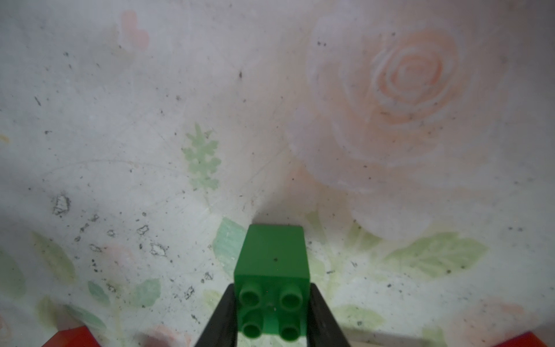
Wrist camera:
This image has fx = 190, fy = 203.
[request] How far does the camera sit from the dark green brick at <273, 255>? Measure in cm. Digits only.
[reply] 9.1
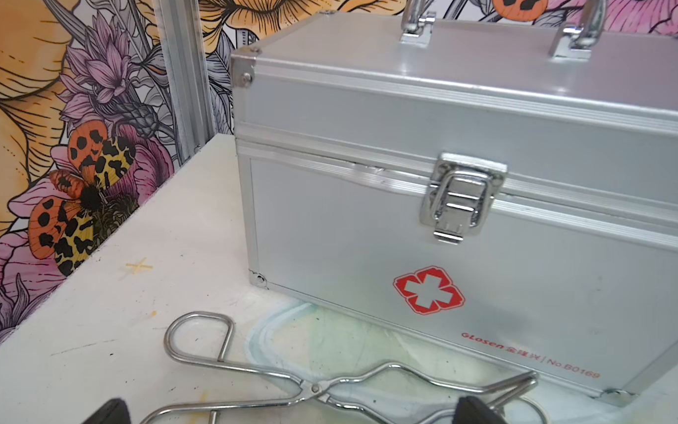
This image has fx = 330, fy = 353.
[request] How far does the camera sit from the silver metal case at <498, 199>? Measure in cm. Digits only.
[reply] 16.9
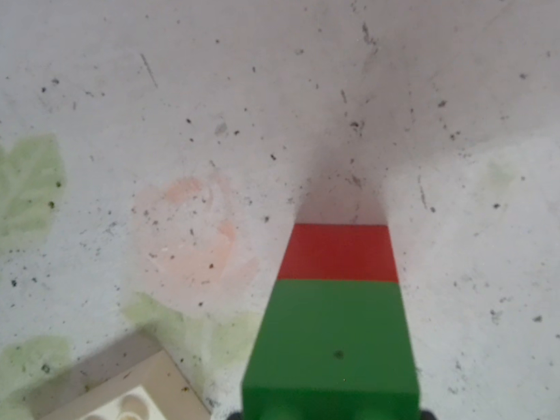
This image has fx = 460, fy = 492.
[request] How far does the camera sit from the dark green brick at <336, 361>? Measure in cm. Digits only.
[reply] 8.9
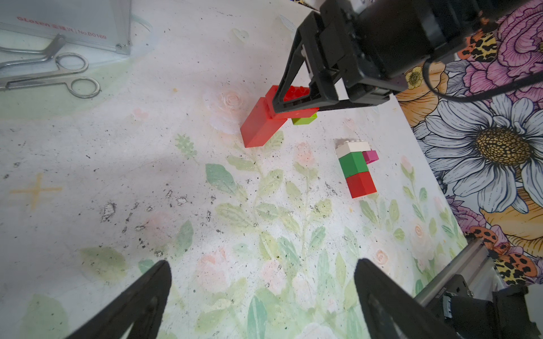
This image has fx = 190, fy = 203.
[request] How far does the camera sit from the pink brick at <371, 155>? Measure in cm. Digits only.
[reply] 38.3
